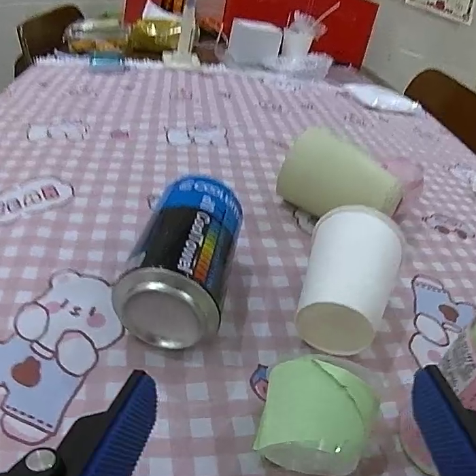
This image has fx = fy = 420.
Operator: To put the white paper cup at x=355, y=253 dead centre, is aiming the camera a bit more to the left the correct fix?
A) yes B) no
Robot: B) no
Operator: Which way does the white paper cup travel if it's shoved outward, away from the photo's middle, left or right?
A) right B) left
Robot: A) right
